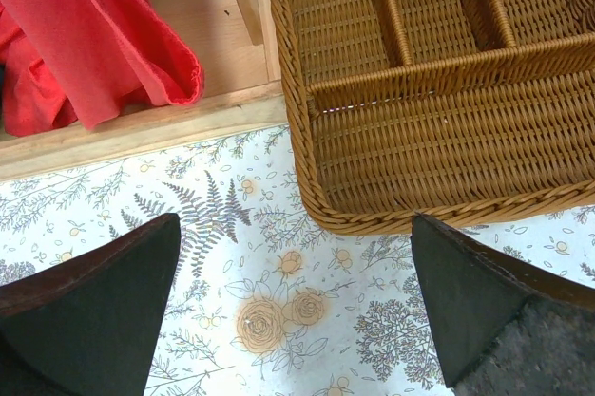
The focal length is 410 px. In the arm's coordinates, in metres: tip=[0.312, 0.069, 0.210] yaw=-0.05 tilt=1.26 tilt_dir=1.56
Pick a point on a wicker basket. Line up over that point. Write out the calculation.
Wicker basket: at (489, 95)
Where the gripper would land: (332, 285)
Offset right in the image: about 0.148 m
Offset up in the image: about 0.164 m
Image right, in the arm's axes = (cos(yaw), sin(yaw)) = (cos(-0.05), sin(-0.05)) = (0.999, -0.050)
Image up, in the arm's axes = (-sin(yaw), cos(yaw)) = (0.050, 0.999)
Move = offset right * image right + offset up * image up = 0.148 * (0.999, -0.050) + 0.164 * (0.050, 0.999) = (0.156, 0.156) m
Goal = tip + move = (0.312, 0.069) + (0.156, 0.156) = (0.468, 0.225) m
Distance to move = sqrt(0.156^2 + 0.156^2) = 0.221 m
Lined up to begin with (within 0.02 m)? 0.221 >= 0.02, so no
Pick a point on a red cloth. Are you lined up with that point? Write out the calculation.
Red cloth: at (95, 57)
Where the gripper would land: (332, 285)
Offset right in the image: about -0.135 m
Offset up in the image: about 0.125 m
Image right, in the arm's axes = (cos(yaw), sin(yaw)) = (cos(-0.05), sin(-0.05)) = (0.999, -0.050)
Image up, in the arm's axes = (-sin(yaw), cos(yaw)) = (0.050, 0.999)
Move = offset right * image right + offset up * image up = -0.135 * (0.999, -0.050) + 0.125 * (0.050, 0.999) = (-0.129, 0.132) m
Goal = tip + move = (0.312, 0.069) + (-0.129, 0.132) = (0.183, 0.201) m
Distance to move = sqrt((-0.129)^2 + 0.132^2) = 0.185 m
Lined up (within 0.02 m)? 0.185 >= 0.02, so no
